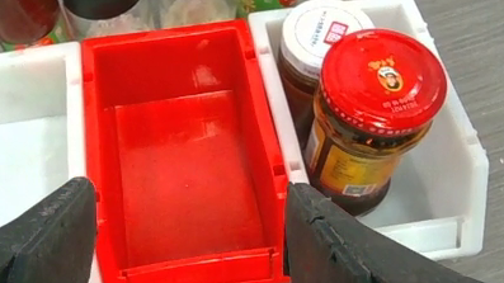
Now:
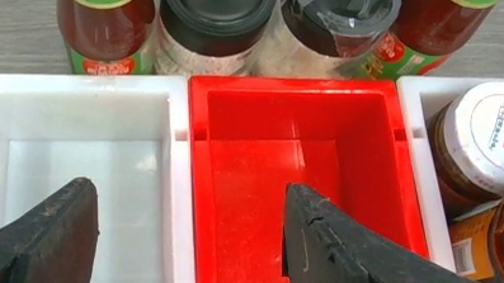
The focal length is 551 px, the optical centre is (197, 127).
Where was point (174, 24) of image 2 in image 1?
[71, 1]
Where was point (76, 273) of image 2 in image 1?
on the gripper
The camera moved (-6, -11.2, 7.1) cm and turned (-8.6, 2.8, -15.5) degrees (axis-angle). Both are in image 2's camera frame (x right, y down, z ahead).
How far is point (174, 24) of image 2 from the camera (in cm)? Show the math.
Same point in image 1: (71, 1)
Lens distortion: small
With the camera's turn undone = (71, 1) rotated by (8.6, -2.8, 15.5) degrees = (88, -126)
Parallax in y = -126 - 24 = -150 px
Pixels from centre = -126 - 127 = -253 px
Depth = (focal length × move down - pixels from centre × move ahead) / parallax = (551 × (-11.2) - (-253) × 7.1) / (-150) = (-6171.2 - (-1796.3)) / (-150) = -4374.9 / (-150) = 29.2 cm
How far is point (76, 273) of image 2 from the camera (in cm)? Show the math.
Same point in image 1: it moves with the camera, so can't triangulate
Depth ≈ 12.4 cm
